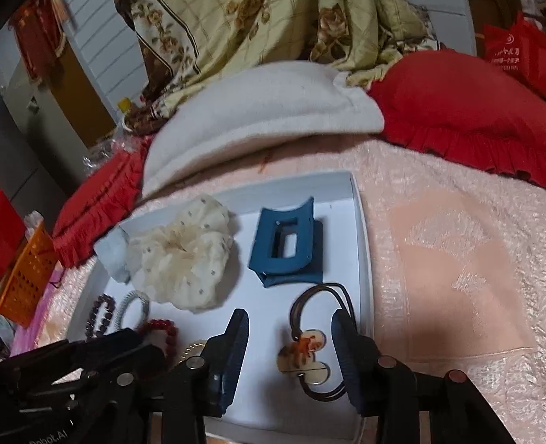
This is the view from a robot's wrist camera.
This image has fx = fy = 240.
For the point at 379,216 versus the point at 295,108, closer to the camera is the point at 379,216.
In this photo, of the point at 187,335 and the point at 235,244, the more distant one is the point at 235,244.
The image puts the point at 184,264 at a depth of 8 in.
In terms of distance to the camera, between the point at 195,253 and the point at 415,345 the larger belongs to the point at 195,253.
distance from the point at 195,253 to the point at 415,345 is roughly 7 in
